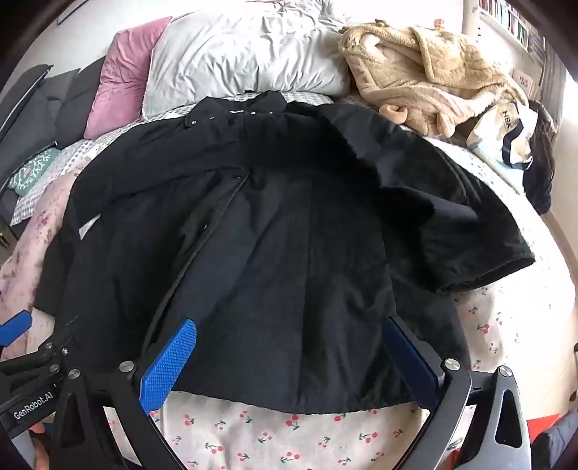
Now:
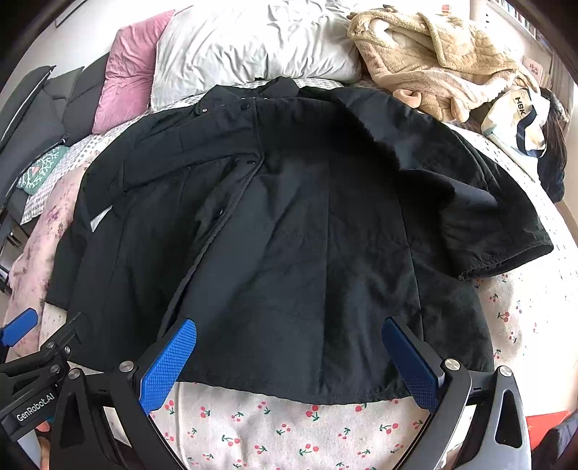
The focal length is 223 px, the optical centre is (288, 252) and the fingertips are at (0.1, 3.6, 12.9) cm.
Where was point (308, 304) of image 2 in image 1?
[287, 318]
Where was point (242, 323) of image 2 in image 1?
[223, 335]
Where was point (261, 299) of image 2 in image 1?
[241, 313]
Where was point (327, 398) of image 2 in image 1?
[305, 408]
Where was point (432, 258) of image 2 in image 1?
[411, 273]
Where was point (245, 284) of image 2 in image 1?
[225, 299]
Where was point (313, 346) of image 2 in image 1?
[291, 358]
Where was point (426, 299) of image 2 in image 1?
[404, 313]
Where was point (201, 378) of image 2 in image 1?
[185, 386]
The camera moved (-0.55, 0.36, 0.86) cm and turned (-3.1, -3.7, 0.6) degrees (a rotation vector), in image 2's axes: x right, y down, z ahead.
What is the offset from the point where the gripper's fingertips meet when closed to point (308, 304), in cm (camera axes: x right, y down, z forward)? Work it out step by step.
Match in image 1: (287, 318)
Lens distortion: small
Without the rotation = (287, 318) rotated by (3.1, 3.7, -0.6) degrees = (302, 305)
Disparity in x = 302 - 308 = -6 px, too small to triangulate
Depth ~ 20.5 cm
Right of the camera = (x - centre x) * depth / focal length = (308 - 288) * 20.5 / 223 = 1.8 cm
Down from the camera = (y - centre y) * depth / focal length = (304 - 252) * 20.5 / 223 = 4.8 cm
Offset = (right, down, depth) - fingertips = (1.8, 4.8, 20.5) - (0.1, 3.6, 12.9) = (1.7, 1.2, 7.6) cm
If I closed now, would that point be between the fingertips? no
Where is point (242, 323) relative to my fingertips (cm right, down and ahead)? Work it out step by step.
Match in image 1: (223, 335)
Lens distortion: small
Without the rotation = (223, 335) rotated by (3.1, 3.7, -0.6) degrees = (240, 321)
Disparity in x = 240 - 242 = -2 px, too small to triangulate
Depth ~ 17.6 cm
Right of the camera ~ -3.8 cm
Down from the camera ~ 5.8 cm
Offset = (right, down, depth) - fingertips = (-3.8, 5.8, 17.6) - (0.1, 3.6, 12.9) = (-3.9, 2.2, 4.7) cm
If I closed now, would that point be between the fingertips? no
